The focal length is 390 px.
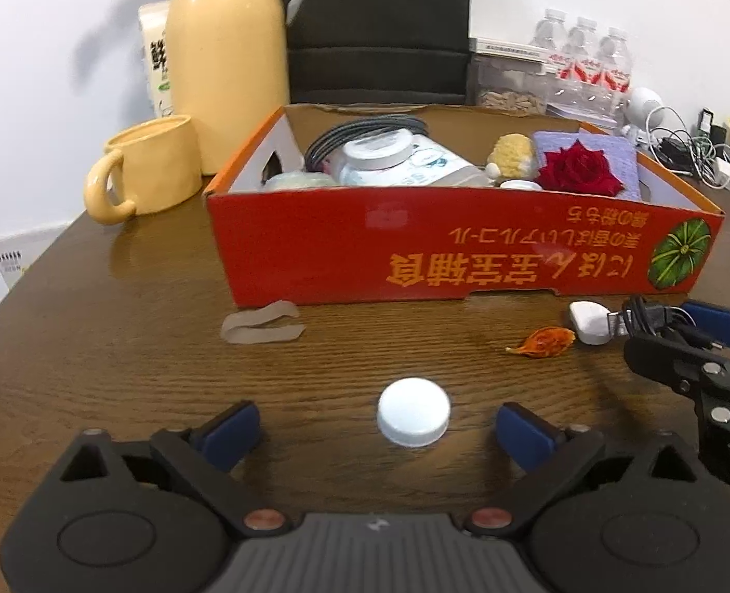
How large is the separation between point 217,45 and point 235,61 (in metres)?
0.03

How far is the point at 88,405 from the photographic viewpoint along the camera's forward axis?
0.16 meters

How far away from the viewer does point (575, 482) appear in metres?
0.07

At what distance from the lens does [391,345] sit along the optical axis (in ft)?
0.63

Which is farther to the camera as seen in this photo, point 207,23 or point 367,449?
point 207,23

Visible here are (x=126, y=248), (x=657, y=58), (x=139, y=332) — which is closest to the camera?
(x=139, y=332)

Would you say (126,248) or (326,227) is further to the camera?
(126,248)

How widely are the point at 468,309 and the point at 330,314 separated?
0.251ft

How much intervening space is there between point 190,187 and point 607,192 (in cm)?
36.5

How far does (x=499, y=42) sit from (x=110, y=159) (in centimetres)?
45.1

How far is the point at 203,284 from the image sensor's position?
0.778 ft

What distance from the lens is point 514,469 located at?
135 mm

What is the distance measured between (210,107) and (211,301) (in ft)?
0.81

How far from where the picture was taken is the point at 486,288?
21.2cm

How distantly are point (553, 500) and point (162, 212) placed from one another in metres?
0.38

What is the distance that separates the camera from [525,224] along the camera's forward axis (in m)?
0.18

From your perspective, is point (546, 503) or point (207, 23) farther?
point (207, 23)

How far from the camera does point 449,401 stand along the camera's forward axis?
6.43 inches

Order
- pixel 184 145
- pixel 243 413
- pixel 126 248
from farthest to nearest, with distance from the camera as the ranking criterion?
pixel 184 145 > pixel 126 248 > pixel 243 413

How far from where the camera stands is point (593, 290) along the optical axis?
0.708 ft

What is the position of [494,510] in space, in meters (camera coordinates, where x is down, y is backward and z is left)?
(0.039, -0.060, -0.023)

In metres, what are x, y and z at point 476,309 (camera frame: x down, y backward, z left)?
(0.007, -0.212, -0.062)

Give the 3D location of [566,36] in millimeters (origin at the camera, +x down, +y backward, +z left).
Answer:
(-437, -470, -326)
